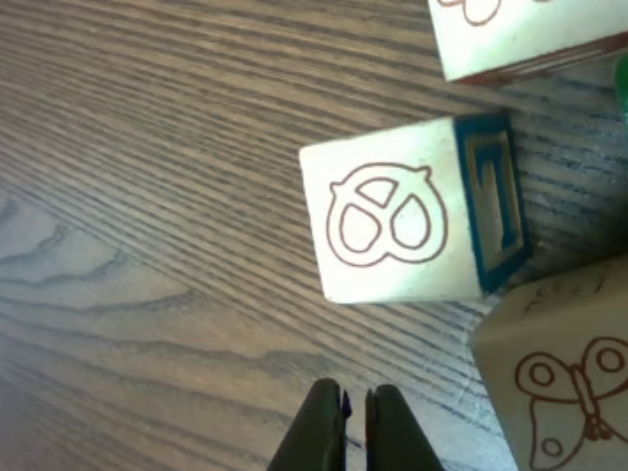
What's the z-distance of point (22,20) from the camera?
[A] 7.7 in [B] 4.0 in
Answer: [A] 7.7 in
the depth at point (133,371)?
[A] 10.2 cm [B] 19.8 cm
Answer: [B] 19.8 cm
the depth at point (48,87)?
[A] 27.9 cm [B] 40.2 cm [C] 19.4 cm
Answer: [C] 19.4 cm
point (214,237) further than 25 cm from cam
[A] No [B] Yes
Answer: [A] No
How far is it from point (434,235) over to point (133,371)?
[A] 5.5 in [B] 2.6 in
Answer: [A] 5.5 in
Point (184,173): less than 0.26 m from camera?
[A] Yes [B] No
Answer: [A] Yes
